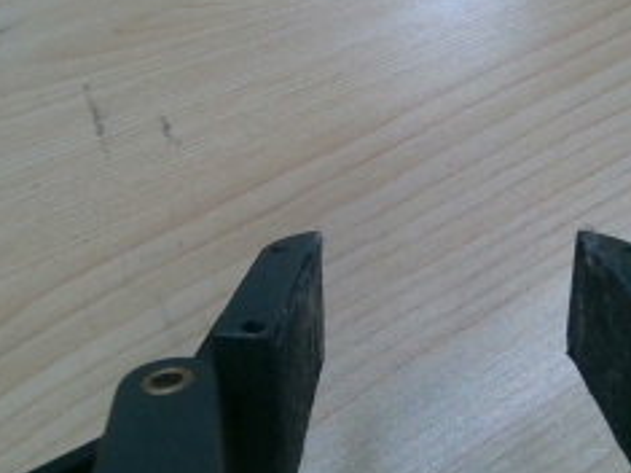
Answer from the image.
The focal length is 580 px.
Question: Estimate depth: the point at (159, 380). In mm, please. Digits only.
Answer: 73

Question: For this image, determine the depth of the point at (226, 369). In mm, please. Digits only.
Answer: 76

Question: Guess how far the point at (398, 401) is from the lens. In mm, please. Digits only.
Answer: 141

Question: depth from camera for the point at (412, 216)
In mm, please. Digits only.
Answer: 171

